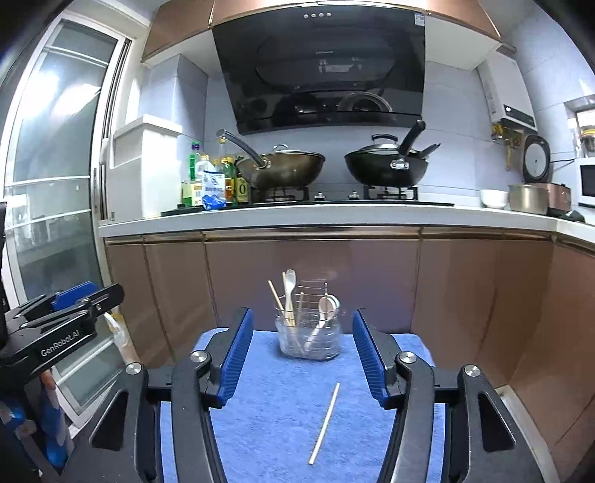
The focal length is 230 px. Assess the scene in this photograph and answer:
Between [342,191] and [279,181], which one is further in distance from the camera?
[342,191]

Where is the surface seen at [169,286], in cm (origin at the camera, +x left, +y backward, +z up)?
(43.2, -64.7, -10.6)

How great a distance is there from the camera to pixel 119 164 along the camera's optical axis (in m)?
0.580

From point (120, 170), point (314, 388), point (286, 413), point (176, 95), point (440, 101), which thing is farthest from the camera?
point (440, 101)

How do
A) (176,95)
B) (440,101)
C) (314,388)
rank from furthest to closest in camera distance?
1. (440,101)
2. (176,95)
3. (314,388)

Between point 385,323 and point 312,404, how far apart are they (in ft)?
1.012

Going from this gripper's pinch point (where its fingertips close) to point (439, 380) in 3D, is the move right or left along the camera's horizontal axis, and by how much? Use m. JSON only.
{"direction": "right", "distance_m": 0.051}

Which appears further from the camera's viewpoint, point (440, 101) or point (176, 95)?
point (440, 101)

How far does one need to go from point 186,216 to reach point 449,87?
4.597 feet

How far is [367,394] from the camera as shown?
14.54 inches

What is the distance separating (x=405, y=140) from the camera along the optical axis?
531 mm

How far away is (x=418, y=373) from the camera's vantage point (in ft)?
0.219

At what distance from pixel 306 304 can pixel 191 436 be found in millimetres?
535

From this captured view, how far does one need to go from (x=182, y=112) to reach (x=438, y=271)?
3.989ft

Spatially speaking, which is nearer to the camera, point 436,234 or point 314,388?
point 314,388

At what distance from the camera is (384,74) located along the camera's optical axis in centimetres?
61.4

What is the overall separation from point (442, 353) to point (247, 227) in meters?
0.691

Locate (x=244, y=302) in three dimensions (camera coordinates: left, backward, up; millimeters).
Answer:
(164, -616, -136)

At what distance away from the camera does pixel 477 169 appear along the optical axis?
2.959ft

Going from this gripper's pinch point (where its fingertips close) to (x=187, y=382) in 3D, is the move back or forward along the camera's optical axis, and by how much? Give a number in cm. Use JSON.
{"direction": "back", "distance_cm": 6.7}

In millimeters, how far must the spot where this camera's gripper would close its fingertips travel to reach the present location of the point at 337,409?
332

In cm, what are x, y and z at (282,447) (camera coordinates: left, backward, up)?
(3.2, -26.5, -30.6)

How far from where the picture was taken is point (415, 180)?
0.694 meters

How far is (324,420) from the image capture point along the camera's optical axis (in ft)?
1.049

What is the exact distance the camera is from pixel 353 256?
540 mm

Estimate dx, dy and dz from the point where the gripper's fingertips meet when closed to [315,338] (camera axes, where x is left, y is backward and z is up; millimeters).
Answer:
(-27, -346, -148)

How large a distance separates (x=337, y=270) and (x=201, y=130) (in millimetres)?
1074
